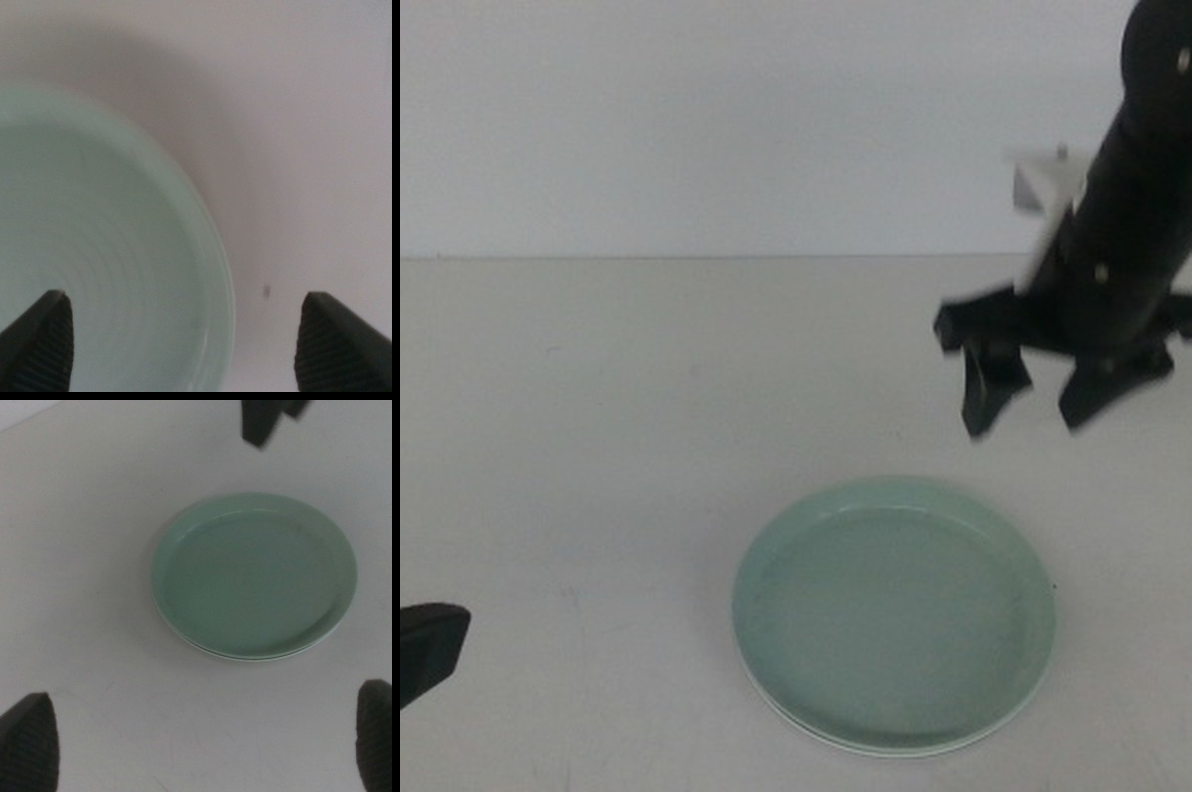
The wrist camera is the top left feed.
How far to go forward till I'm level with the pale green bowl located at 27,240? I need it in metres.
0.114
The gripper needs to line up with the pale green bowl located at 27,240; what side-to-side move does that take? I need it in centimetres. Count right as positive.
-7.0
